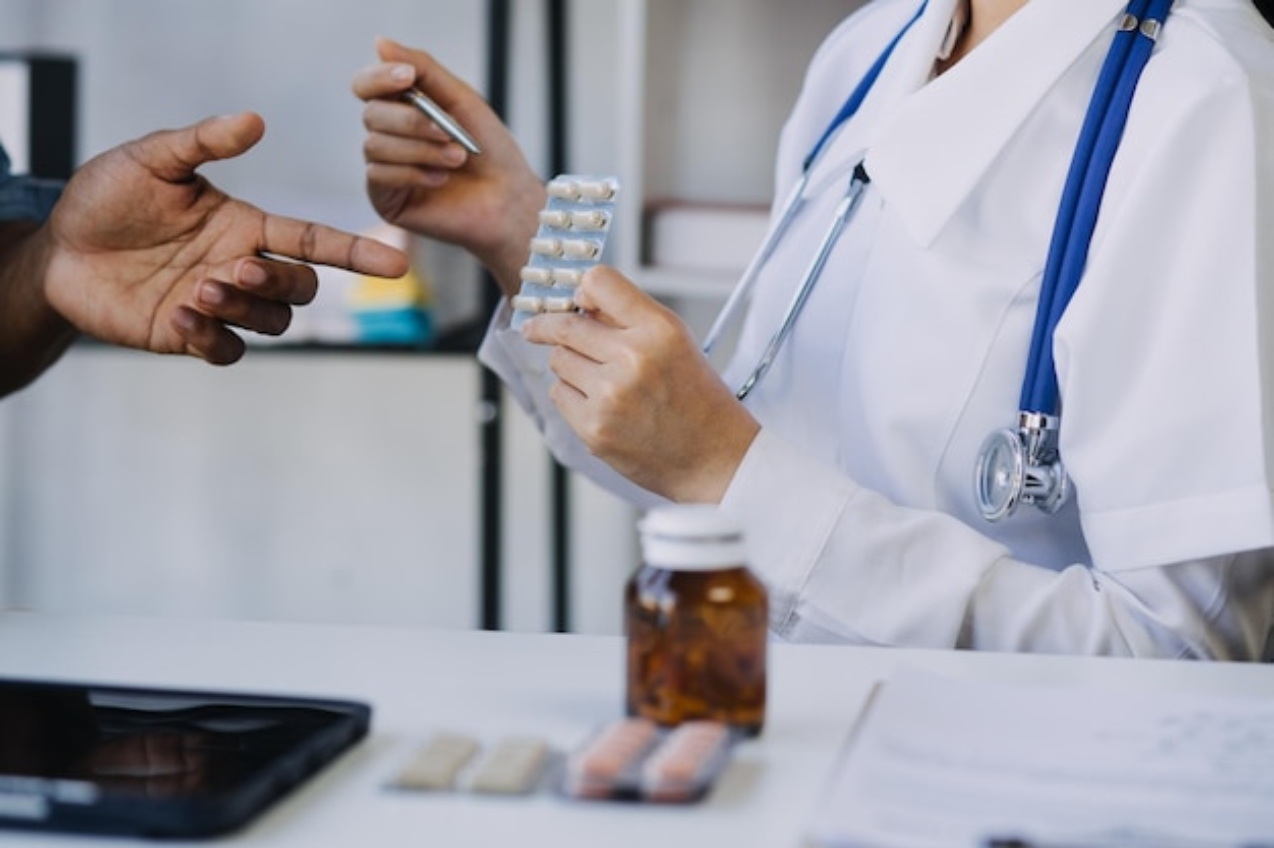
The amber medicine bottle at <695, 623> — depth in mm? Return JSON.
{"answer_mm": 1010}
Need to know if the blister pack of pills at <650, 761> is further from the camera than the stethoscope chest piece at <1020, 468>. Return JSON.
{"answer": false}
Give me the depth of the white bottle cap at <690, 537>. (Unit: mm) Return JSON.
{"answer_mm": 1000}
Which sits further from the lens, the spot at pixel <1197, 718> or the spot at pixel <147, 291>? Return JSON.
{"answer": "spot at pixel <147, 291>"}
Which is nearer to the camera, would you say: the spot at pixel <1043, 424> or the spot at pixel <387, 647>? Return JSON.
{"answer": "spot at pixel <387, 647>"}
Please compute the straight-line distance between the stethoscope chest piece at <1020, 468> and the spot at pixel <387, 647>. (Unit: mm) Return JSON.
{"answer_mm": 358}
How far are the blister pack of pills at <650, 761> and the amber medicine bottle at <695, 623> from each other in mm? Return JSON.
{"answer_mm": 66}
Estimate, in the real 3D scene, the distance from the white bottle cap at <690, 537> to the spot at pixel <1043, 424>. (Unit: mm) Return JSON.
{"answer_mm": 408}
